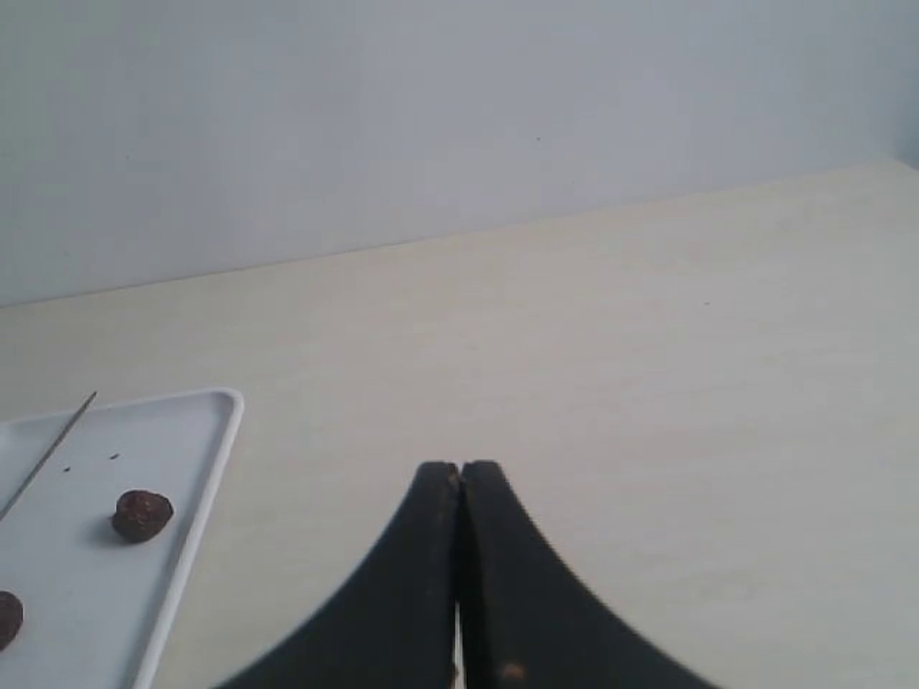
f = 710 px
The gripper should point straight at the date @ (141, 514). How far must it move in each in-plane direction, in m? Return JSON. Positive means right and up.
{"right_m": -0.166, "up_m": -0.163}
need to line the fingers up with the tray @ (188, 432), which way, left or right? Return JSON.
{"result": "left"}
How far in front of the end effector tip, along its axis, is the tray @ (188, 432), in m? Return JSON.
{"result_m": 0.313}
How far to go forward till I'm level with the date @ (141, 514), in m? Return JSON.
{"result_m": 0.223}
